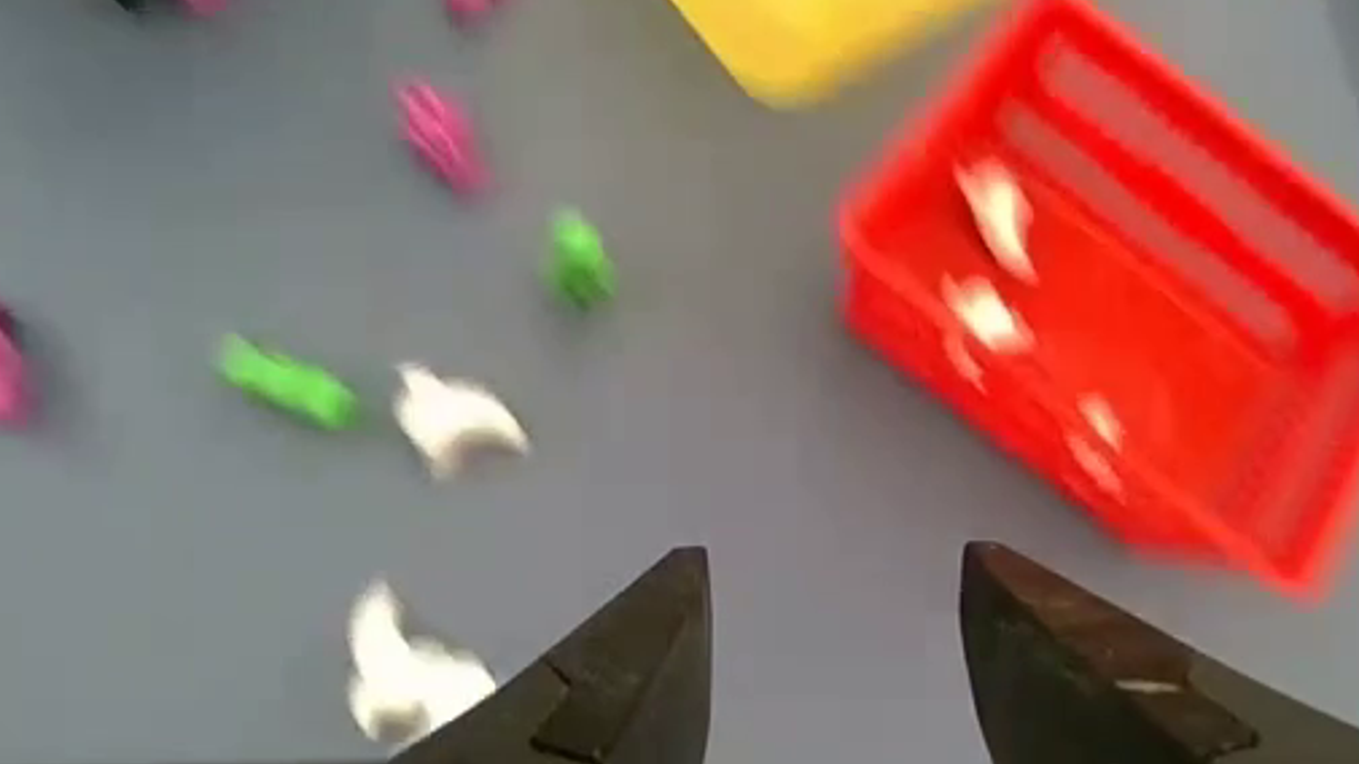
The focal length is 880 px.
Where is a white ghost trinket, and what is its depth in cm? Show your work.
Position in the image: (458, 421)
Edges: (413, 441), (487, 392)
Apparent size = √((487 - 413)² + (441 - 392)²) = 89 px
Physical size ≈ 2.3 cm
Depth = focal length × physical size / apparent size = 880 × 2.3 / 89 = 22.7 cm
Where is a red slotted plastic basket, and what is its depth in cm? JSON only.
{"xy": [1198, 388], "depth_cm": 28.9}
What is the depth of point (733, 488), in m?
0.255
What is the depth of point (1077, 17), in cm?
25.1
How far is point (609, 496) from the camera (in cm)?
24.7
